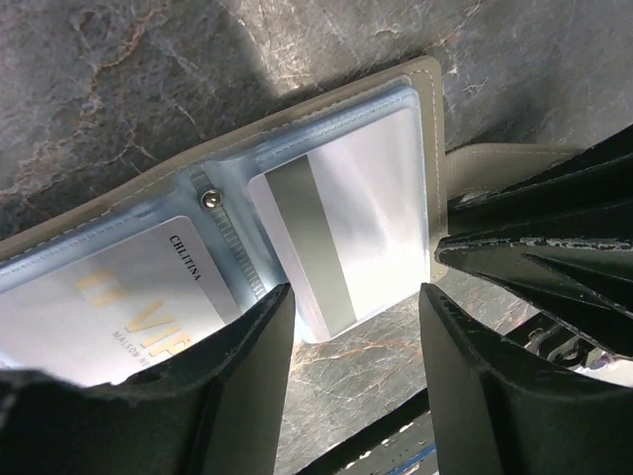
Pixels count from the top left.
Camera-to-pixel (387, 224) range?
A) 29.6 centimetres B) 8.3 centimetres C) 56.0 centimetres D) 15.6 centimetres
D)
Let me know the depth of pixel (333, 282).
A) 23.4 centimetres B) 16.3 centimetres
B)
How far is pixel (431, 351) away from pixel (201, 400)?
A) 3.5 centimetres B) 1.6 centimetres C) 0.7 centimetres D) 7.6 centimetres
D)
Range to pixel (201, 400)?
A) 3.1 centimetres B) 12.6 centimetres C) 6.2 centimetres D) 1.5 centimetres
C)
Measure the straight-line distance from pixel (307, 152) to pixel (333, 282).
A) 5.5 centimetres B) 2.6 centimetres C) 11.6 centimetres D) 1.3 centimetres
A)
